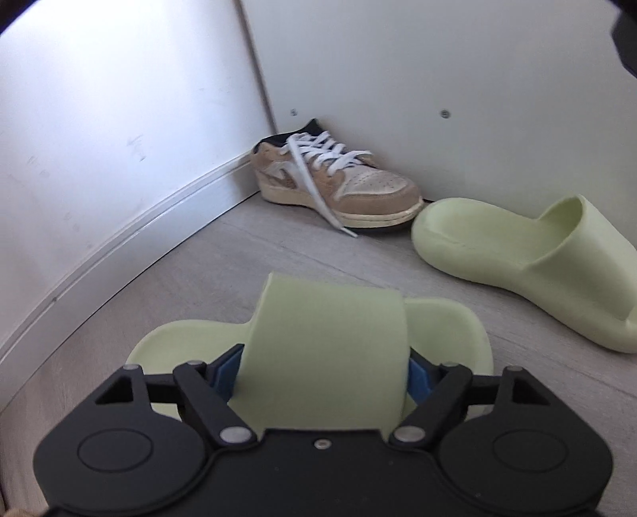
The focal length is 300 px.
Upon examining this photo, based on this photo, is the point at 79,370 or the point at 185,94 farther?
the point at 185,94

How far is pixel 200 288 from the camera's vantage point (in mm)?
281

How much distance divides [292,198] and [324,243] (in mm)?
88

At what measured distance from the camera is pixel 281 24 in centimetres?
27.0

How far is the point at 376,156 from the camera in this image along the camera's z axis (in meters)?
0.32

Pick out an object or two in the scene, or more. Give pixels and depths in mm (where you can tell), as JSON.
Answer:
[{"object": "matching green slide", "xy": [518, 247], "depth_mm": 186}, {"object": "tan sneaker", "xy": [339, 183], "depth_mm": 275}, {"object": "skirting board", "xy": [131, 239], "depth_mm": 303}, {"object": "pale green slide", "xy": [319, 338]}]

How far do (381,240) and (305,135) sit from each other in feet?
0.50

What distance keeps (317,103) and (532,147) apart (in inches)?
10.01

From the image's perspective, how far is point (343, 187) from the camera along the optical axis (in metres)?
0.27

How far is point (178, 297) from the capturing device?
27.9 cm

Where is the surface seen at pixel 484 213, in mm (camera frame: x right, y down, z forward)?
(138, -54, 223)

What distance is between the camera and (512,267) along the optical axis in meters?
0.17

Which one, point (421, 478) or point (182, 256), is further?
point (182, 256)

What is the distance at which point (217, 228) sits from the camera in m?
0.36

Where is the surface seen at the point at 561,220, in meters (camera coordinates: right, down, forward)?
(0.207, -0.049, 0.194)

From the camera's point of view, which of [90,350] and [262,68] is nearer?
[90,350]

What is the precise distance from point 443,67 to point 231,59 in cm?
28.1

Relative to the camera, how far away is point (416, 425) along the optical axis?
0.205 feet
